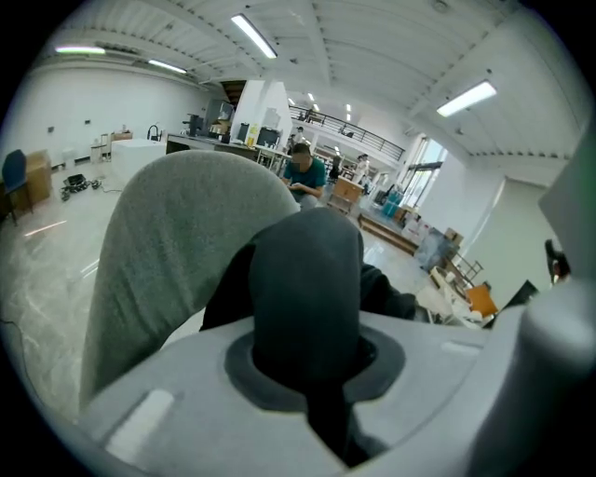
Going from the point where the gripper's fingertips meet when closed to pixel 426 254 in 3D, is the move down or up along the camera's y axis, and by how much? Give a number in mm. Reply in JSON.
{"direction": "down", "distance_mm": 324}

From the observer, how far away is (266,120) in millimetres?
3763

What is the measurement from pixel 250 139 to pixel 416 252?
11.492 ft

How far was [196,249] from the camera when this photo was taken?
7.05 inches

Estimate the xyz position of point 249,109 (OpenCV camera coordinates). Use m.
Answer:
(-1.613, -3.679, 3.090)

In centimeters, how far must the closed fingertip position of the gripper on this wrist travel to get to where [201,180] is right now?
20.4

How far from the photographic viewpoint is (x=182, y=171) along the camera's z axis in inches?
5.50

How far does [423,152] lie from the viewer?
15.956 ft

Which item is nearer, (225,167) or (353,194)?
(225,167)

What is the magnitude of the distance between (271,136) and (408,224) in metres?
4.055

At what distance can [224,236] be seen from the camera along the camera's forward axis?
0.206 meters

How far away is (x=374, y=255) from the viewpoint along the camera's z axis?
6.557 feet

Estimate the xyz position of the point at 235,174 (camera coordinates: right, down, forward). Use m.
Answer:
(-0.105, -0.093, 0.190)

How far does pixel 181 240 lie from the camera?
0.518 feet

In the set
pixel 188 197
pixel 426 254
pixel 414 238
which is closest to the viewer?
pixel 188 197

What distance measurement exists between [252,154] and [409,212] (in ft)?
15.213

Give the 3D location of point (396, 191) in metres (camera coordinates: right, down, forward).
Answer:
(3.013, -1.471, 4.039)

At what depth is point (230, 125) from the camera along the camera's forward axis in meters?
3.210

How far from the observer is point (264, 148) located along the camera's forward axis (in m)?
3.026

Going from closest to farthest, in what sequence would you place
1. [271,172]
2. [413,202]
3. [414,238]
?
[271,172] → [414,238] → [413,202]

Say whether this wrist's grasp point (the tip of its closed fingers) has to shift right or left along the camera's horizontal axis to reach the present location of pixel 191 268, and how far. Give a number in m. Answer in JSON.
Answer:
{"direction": "left", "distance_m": 0.181}

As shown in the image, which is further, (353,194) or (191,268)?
(353,194)

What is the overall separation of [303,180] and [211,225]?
149.0cm

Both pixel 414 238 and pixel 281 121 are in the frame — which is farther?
pixel 281 121

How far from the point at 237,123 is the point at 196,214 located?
15.607ft

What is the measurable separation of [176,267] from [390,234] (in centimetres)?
354.4

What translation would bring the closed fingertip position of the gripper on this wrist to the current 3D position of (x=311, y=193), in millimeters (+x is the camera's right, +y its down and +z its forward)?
(68, -530, 1412)
